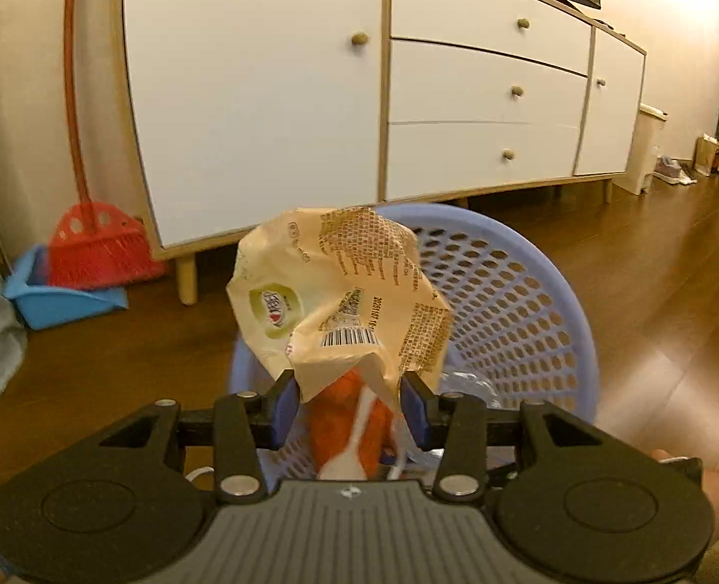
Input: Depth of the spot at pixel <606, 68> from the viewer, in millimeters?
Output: The spot at pixel <606, 68> appears at a camera distance of 700mm.
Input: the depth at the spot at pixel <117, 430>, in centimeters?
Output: The camera is separated from the spot at pixel <117, 430> by 7.2cm.
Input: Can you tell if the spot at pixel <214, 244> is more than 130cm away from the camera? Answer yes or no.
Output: No.
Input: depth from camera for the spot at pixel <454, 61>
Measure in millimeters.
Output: Along the camera's viewing axis, the spot at pixel <454, 61> is 532mm out.
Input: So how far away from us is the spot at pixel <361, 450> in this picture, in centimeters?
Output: The spot at pixel <361, 450> has a depth from the camera of 25.7cm.
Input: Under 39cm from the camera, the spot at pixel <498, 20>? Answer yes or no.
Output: No.
